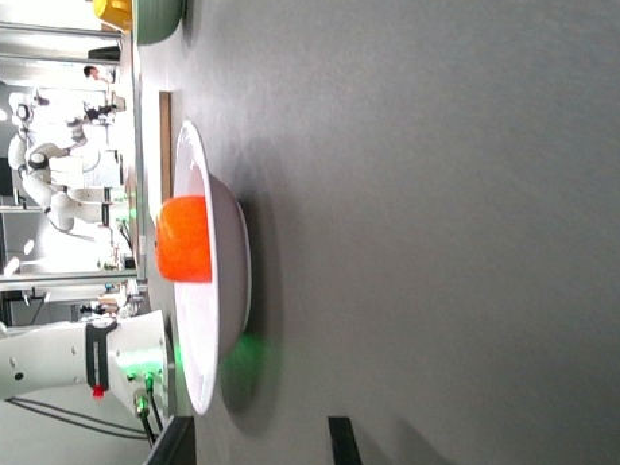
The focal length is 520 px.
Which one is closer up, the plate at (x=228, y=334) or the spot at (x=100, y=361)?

plate at (x=228, y=334)

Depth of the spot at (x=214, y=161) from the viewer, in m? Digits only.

0.474

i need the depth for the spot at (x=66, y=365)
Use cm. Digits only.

86.8

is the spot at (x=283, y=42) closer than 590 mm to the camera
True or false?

true

